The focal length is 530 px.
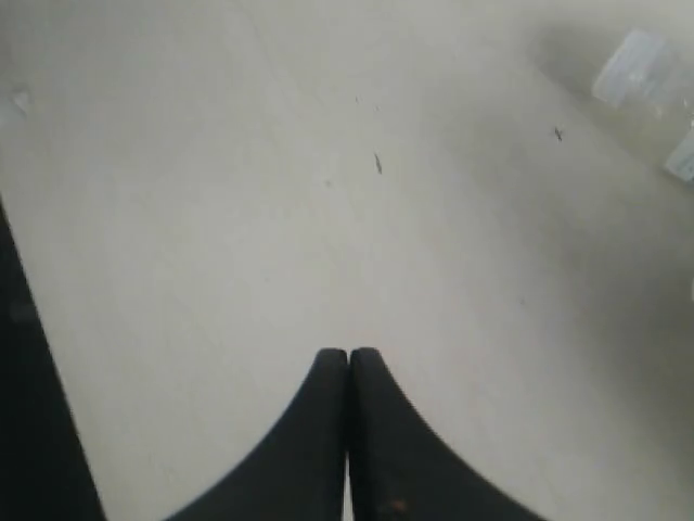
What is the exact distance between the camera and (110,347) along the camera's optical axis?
31.3 centimetres

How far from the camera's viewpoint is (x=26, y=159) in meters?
0.361

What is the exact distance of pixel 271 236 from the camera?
32.6 centimetres

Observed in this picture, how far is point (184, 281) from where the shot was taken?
32.1 cm

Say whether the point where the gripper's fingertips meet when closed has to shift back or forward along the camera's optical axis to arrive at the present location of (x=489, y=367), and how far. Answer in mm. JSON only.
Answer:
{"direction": "forward", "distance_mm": 168}

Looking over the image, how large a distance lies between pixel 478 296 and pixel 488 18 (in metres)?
0.194

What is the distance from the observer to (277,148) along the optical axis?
13.65 inches

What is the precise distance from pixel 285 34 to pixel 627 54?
0.217 meters

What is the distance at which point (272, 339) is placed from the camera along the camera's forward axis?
0.305m

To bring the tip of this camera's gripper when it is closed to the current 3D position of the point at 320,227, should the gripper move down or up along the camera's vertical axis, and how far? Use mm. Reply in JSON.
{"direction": "up", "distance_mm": 41}

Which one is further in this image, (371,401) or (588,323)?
(588,323)

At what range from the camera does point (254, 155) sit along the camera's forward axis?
347mm

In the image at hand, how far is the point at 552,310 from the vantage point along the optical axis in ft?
0.967

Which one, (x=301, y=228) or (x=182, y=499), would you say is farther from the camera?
(x=301, y=228)

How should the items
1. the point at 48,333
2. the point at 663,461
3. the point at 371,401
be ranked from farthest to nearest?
the point at 48,333 → the point at 663,461 → the point at 371,401

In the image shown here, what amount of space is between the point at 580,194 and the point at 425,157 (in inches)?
3.67

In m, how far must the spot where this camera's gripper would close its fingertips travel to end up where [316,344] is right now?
0.184

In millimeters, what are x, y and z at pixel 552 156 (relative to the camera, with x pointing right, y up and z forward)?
(125, 50, 326)

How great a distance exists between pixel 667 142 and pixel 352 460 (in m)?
0.308

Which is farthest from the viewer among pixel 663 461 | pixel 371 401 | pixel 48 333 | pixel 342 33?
pixel 342 33

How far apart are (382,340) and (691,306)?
16.6 centimetres

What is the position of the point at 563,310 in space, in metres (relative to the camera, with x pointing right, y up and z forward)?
(0.119, -0.039, 0.294)

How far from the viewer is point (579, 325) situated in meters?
0.291

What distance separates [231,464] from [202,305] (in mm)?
89

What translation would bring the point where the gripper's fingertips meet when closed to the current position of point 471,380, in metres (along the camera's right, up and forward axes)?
(0.066, -0.041, 0.167)

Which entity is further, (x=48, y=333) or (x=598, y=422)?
(x=48, y=333)

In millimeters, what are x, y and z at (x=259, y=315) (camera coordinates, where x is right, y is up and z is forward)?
(-50, -44, 310)
